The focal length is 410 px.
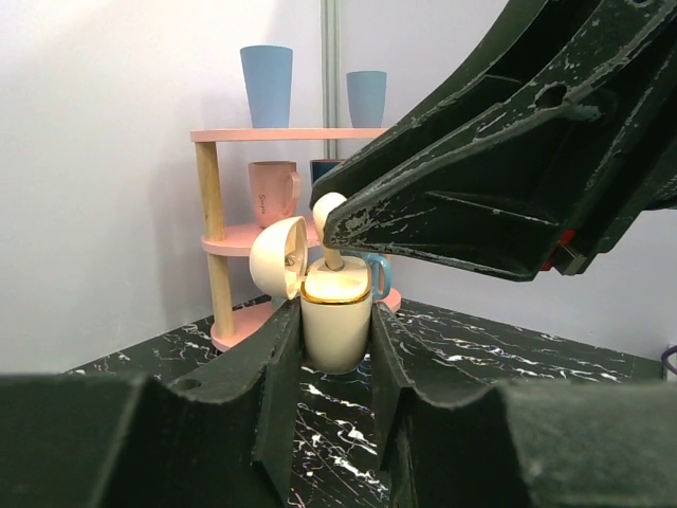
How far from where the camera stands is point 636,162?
129 millimetres

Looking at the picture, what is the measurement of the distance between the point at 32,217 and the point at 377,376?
64.9 cm

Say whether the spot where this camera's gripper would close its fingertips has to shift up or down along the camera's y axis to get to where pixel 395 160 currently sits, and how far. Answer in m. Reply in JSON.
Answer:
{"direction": "up", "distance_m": 0.055}

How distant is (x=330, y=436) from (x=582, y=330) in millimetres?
543

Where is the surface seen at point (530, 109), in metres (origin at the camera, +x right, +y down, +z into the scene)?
(0.056, -0.044, 0.120)

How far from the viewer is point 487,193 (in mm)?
142

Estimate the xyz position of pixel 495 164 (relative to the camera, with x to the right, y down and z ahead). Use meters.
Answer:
(0.051, -0.031, 0.135)

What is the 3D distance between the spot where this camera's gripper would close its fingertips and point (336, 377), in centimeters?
50.1

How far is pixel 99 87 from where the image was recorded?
2.007 ft

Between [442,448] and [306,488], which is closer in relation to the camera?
[442,448]

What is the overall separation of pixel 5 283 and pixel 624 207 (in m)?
0.705

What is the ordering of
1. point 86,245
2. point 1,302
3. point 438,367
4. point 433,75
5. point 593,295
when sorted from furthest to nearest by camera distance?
point 433,75 > point 593,295 > point 86,245 > point 1,302 > point 438,367

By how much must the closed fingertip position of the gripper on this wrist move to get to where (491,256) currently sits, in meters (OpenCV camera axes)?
(0.059, -0.020, 0.006)

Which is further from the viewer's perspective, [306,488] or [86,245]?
[86,245]

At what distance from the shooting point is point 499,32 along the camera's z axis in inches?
5.72

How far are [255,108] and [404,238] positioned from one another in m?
0.617

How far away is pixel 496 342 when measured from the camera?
720 mm

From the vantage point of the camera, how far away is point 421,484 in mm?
62

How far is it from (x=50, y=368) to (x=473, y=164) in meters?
0.726

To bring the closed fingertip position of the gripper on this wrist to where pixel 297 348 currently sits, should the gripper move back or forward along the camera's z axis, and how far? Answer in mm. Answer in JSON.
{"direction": "back", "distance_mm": 29}

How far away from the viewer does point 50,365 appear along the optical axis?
0.628 meters

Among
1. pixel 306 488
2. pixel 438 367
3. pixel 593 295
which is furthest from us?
pixel 593 295

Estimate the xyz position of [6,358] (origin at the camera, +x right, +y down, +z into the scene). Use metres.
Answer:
(-0.476, 0.143, 0.583)

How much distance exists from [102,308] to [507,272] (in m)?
0.696

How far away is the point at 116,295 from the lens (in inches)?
27.14

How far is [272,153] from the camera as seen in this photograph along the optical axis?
89.8cm

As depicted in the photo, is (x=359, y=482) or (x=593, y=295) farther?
(x=593, y=295)
